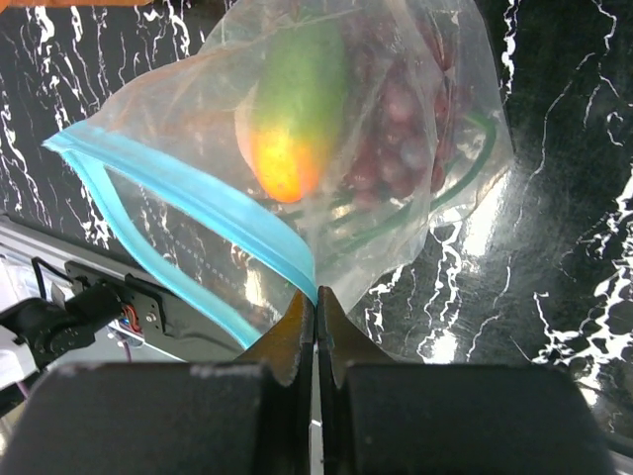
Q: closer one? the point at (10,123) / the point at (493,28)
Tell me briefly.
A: The point at (493,28).
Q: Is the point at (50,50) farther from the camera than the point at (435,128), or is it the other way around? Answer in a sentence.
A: That's the point at (50,50).
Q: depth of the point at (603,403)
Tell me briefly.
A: 34.2 cm from the camera.
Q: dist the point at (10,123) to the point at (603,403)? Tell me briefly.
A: Somewhere around 77.6 cm.
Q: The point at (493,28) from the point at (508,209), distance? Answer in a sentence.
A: That's roughly 13.2 cm.
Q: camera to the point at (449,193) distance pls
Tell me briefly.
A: Maybe 30.5 cm.
